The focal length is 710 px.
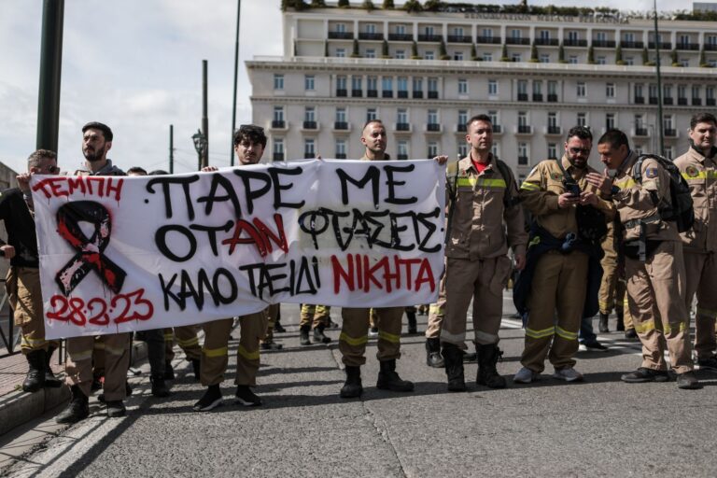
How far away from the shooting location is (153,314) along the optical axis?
5.26 meters

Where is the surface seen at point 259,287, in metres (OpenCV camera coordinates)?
(-0.75, 0.36, 5.42)

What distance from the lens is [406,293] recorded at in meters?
5.65

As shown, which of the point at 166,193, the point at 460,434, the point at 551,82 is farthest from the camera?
the point at 551,82

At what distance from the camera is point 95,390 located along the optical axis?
595 centimetres

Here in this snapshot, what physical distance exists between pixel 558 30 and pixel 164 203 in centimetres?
7669

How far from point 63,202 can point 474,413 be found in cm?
327

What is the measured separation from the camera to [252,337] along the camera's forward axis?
529 cm

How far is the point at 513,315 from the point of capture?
13336 mm

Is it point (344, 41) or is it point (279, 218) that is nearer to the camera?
point (279, 218)

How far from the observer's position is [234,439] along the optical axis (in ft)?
13.7

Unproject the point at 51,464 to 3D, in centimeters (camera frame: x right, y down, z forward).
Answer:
(-164, 121, 383)

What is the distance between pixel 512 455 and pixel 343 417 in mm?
1329

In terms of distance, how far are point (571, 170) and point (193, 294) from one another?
3211 mm

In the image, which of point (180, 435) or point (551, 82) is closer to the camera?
point (180, 435)

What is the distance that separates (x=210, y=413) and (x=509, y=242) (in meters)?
2.63

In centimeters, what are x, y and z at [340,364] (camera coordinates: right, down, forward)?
(-18, 126, 717)

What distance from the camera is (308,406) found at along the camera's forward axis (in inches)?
198

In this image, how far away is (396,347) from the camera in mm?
5590

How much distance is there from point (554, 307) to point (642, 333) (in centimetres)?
71

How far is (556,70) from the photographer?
69.2 m

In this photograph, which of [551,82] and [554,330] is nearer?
[554,330]

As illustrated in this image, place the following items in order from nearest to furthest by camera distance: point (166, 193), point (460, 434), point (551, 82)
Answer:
1. point (460, 434)
2. point (166, 193)
3. point (551, 82)
